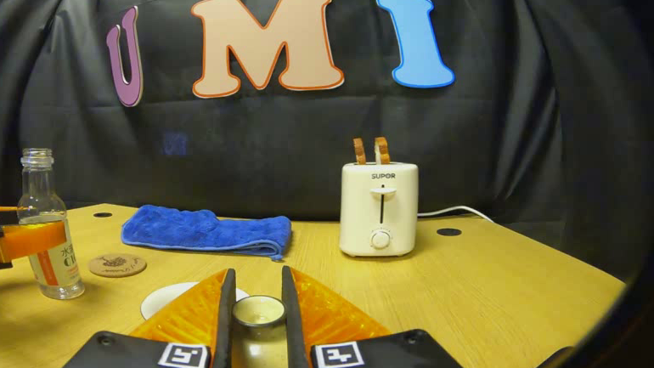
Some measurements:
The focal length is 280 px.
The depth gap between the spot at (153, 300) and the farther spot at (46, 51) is thirty-five centimetres.
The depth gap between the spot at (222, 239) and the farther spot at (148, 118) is sixteen centimetres.
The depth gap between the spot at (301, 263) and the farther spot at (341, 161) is twenty-three centimetres.
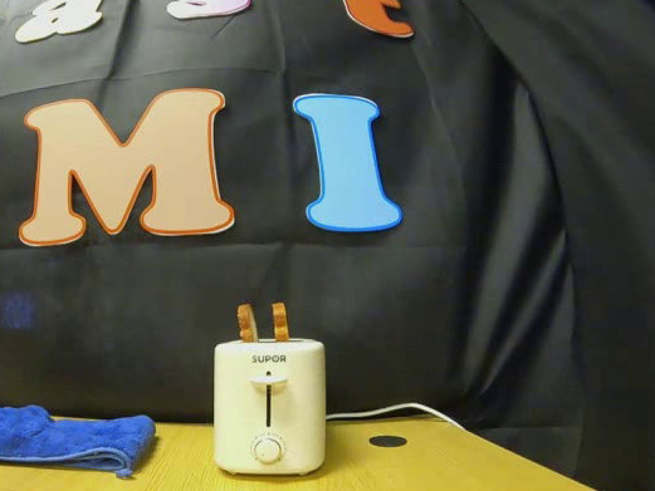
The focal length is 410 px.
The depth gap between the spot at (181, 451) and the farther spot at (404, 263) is twenty-three centimetres.
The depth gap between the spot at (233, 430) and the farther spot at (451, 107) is forty centimetres.
